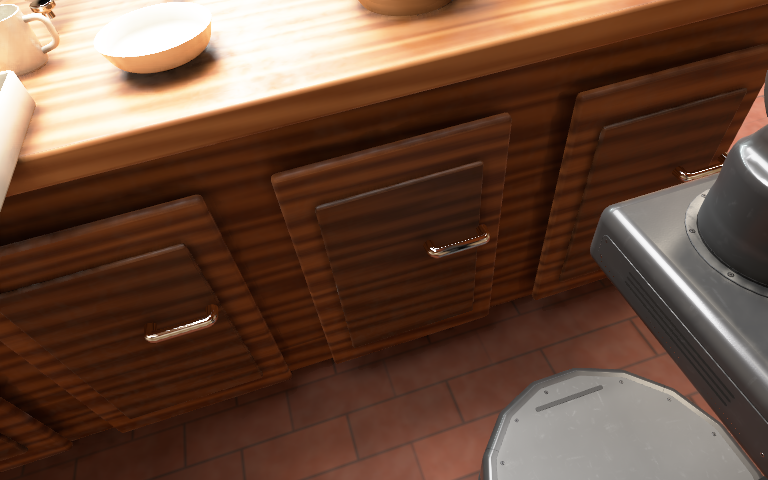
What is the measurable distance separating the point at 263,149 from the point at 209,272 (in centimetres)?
27.3

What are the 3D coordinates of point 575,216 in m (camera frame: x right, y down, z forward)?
(0.465, -0.057, 1.196)

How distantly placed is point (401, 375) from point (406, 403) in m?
0.087

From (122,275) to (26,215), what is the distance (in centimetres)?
17.8

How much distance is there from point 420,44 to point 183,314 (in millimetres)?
696

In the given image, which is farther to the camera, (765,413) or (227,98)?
(227,98)

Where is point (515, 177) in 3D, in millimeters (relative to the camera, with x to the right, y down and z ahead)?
(301, -143, 1127)

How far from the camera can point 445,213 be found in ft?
3.370

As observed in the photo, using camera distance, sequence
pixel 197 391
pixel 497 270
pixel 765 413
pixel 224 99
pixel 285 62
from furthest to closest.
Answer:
pixel 497 270, pixel 197 391, pixel 285 62, pixel 224 99, pixel 765 413

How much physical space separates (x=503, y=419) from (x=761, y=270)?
747 mm

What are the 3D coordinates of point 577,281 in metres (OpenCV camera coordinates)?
(0.560, 0.120, 1.427)

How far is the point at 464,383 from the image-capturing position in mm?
1418

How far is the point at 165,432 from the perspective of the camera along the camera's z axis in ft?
4.608

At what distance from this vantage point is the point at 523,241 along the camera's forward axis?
4.312ft

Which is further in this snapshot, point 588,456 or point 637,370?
point 637,370

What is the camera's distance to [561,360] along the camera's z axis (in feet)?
4.716

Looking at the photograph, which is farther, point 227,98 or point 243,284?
point 243,284

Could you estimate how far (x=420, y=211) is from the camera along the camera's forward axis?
1000 mm

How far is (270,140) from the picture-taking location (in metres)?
0.869

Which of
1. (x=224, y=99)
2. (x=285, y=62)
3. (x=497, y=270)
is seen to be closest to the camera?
(x=224, y=99)

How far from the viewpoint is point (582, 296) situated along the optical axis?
62.01 inches

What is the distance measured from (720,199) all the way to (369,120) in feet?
1.911

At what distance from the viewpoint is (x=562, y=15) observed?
32.25 inches
